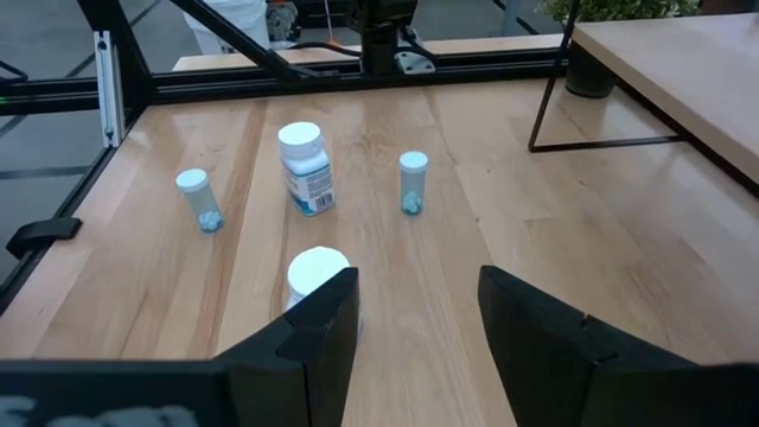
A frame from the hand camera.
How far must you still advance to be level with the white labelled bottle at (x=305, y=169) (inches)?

It's 10.0 inches.

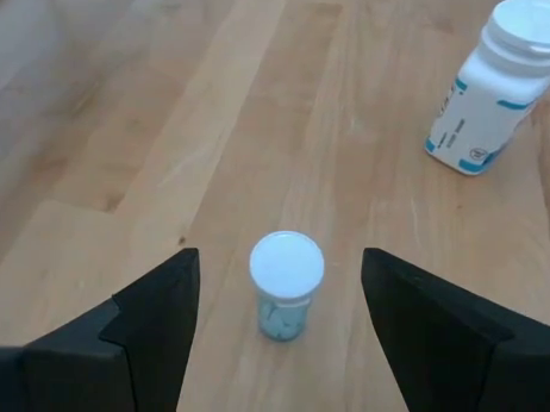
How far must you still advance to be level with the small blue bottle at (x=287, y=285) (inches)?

It's 0.7 inches.

